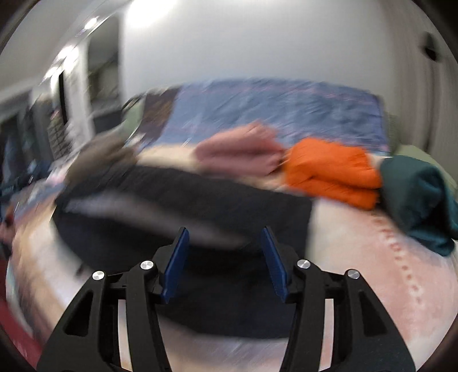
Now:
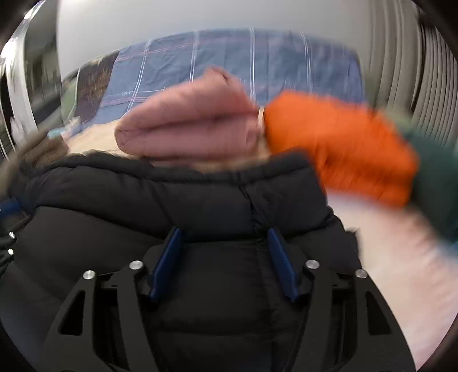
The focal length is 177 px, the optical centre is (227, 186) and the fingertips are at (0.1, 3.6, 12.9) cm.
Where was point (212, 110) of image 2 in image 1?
[250, 149]
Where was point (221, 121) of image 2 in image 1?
[257, 155]
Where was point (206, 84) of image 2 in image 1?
[248, 132]
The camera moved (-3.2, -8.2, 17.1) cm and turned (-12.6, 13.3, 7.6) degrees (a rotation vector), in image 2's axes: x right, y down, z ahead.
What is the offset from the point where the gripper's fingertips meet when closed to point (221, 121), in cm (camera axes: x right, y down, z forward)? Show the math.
In image 1: (257, 155)
Lens distortion: too large to triangulate
Depth by eye: about 24.8 cm
Right of the camera: about -0.9 cm
Down from the camera: about -9.7 cm
From the fingertips = (right, down, depth) - fingertips = (-0.9, -9.7, 24.8) - (0.1, 3.6, 12.9) = (-1.0, -13.3, 11.9) cm
Between the fingers? no
